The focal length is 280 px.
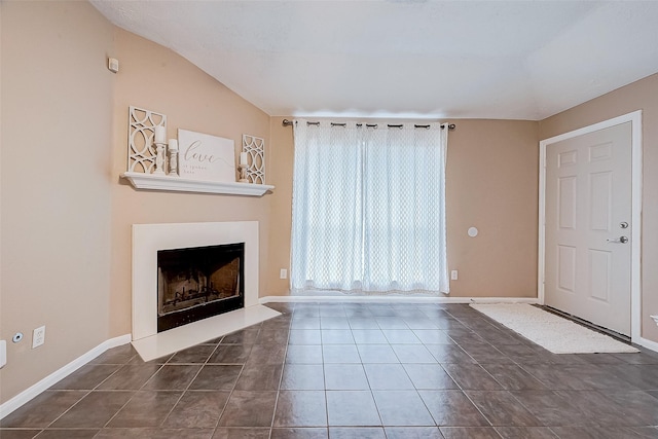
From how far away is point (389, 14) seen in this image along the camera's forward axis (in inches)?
78.0

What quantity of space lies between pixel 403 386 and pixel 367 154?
8.13 feet

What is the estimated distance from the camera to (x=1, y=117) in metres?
1.45

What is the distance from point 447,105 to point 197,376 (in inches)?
136

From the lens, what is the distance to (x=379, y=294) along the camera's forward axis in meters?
3.56

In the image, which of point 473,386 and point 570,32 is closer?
point 473,386

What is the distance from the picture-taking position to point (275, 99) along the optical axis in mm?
3131

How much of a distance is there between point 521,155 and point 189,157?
3803mm

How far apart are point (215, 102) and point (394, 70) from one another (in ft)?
5.80

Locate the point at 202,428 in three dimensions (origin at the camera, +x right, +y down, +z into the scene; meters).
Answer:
(-0.63, 1.04, 1.42)

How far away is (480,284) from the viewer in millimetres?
3553

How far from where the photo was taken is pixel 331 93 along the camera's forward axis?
2980mm

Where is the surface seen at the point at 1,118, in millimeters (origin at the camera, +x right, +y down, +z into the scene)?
(-1670, -514, 1452)

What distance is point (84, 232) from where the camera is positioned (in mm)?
1977

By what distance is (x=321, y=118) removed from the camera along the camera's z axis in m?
3.50

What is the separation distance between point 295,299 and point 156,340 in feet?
5.05

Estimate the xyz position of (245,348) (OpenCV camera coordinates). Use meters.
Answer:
(-0.67, 1.03, 2.29)

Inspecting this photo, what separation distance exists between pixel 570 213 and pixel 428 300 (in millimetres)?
1821

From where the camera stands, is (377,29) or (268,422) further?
(377,29)

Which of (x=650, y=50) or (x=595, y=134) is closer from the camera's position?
(x=650, y=50)

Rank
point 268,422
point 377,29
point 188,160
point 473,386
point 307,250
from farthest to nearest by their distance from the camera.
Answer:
point 307,250 → point 188,160 → point 377,29 → point 473,386 → point 268,422

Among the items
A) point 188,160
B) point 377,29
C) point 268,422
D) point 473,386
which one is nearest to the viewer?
point 268,422

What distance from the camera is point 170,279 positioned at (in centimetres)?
269
